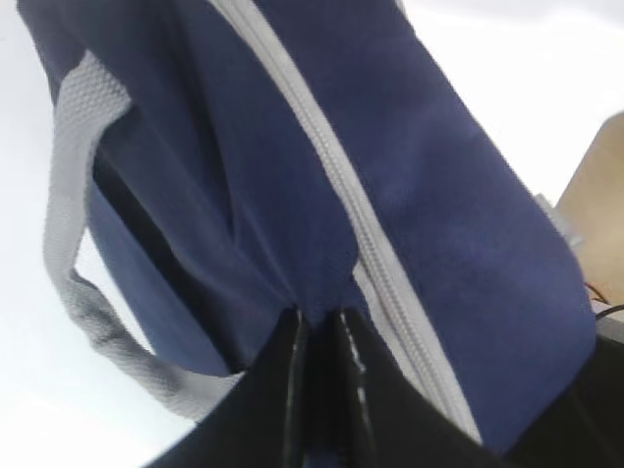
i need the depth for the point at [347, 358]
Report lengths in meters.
0.093 meters from the camera.
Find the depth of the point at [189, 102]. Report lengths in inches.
About 5.0 inches from the camera.
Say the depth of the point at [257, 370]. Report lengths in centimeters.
8.8 centimeters, roughly.
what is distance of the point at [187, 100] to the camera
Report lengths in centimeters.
The depth is 12.7 centimeters.
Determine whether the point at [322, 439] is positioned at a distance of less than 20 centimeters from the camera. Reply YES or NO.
YES
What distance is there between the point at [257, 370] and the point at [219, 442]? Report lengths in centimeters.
Roughly 2.2 centimeters in a straight line.
